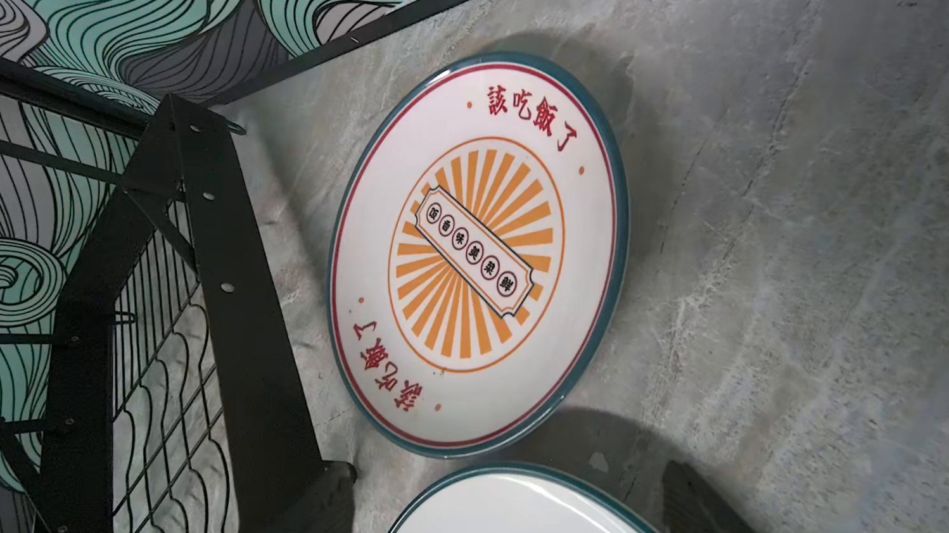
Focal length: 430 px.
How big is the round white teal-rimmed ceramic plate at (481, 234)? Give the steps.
Physical size ≈ 20.0 cm
Edge pixels: (449, 456), (507, 54)
Size in the image = √((507 − 449)² + (456 − 54)²) = 406 px
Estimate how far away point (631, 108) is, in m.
0.217
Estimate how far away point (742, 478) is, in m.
0.158
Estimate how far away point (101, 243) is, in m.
0.485
